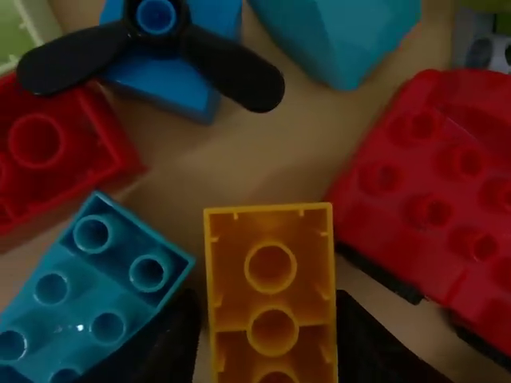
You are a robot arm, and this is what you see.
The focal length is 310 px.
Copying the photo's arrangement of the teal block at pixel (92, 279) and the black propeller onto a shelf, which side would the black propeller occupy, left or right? Right
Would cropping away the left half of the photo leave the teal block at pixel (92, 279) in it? No
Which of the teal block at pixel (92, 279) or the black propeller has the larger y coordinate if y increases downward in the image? The teal block
